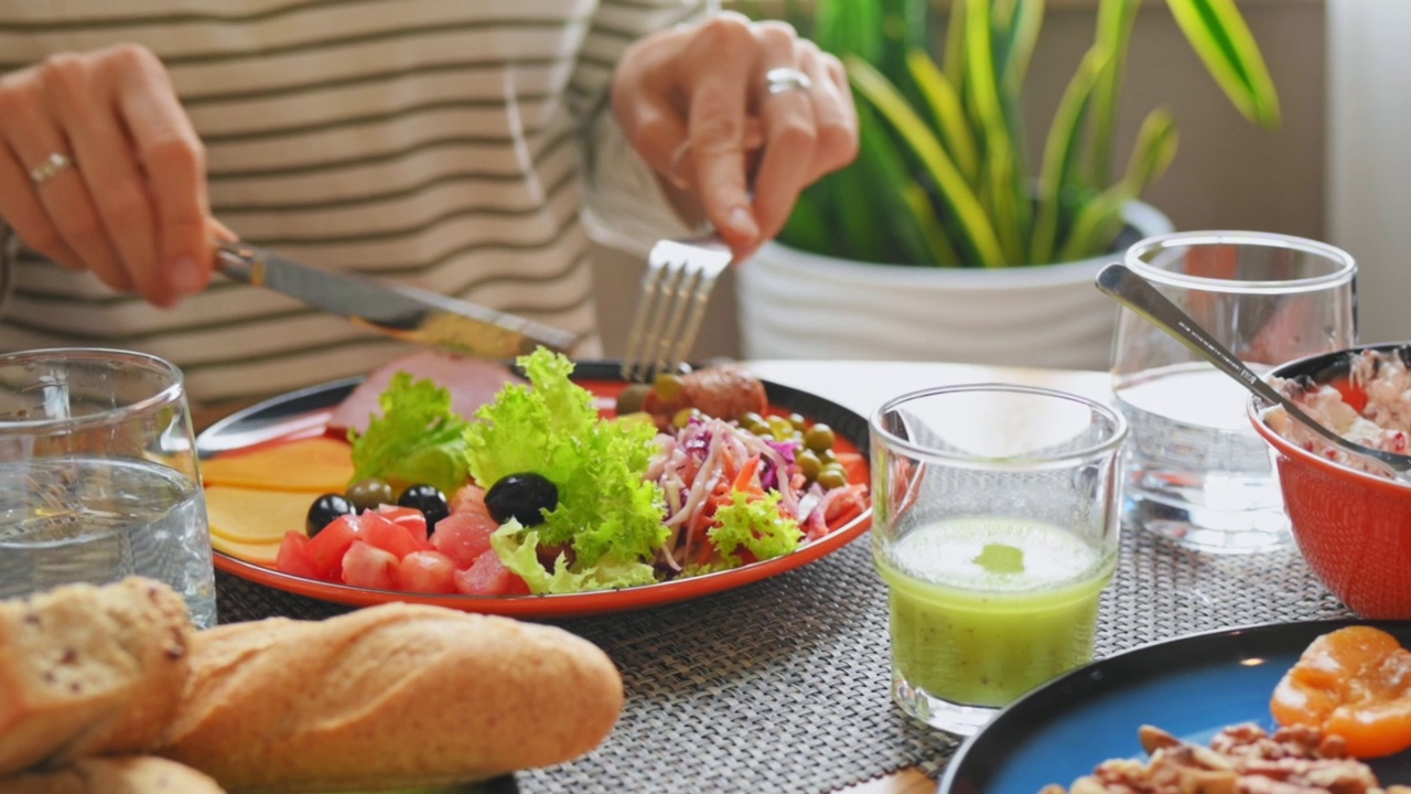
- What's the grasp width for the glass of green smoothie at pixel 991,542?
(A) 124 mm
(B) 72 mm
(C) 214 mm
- B
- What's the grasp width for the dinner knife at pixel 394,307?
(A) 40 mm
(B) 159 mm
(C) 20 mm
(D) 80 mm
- C
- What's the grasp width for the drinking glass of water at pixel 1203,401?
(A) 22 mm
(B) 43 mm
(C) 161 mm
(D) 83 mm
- D
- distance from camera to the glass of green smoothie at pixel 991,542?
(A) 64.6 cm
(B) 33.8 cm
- A
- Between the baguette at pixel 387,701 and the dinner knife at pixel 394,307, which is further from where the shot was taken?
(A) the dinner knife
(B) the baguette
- A
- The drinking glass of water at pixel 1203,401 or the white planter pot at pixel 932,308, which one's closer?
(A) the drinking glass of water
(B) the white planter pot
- A
